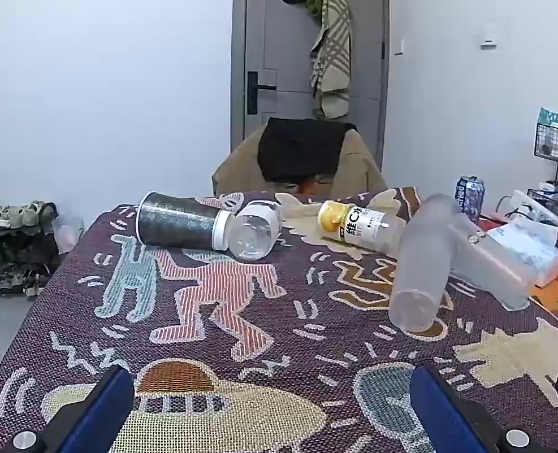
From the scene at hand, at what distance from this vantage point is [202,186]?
190.5cm

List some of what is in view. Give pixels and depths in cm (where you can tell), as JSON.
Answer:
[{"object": "dark glittery cup", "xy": [180, 226], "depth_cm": 50.2}, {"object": "clear jar", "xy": [252, 232]}, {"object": "yellow-capped bottle", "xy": [359, 223], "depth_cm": 53.2}, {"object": "jacket", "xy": [299, 157], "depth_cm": 116.4}]

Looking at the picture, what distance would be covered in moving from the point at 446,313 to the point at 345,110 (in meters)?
1.58

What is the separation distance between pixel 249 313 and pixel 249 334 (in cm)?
4.2

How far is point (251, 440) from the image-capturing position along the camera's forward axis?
0.709ft

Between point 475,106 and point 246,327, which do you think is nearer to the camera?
point 246,327

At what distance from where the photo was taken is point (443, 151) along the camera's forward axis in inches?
57.41

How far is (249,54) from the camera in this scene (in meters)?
1.70

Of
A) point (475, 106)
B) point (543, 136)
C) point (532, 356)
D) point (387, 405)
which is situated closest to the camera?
point (387, 405)

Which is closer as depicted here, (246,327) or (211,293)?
(246,327)

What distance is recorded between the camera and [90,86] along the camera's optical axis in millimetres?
1562

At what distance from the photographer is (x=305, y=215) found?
677mm

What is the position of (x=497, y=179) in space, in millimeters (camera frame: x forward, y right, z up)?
(1131, 826, 202)

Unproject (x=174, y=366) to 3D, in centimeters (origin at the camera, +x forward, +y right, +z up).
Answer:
(28.7, -9.5, -12.5)

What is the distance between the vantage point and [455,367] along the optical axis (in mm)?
291

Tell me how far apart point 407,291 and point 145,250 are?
1.287 feet

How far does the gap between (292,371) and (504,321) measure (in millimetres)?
285

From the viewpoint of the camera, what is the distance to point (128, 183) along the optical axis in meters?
1.80
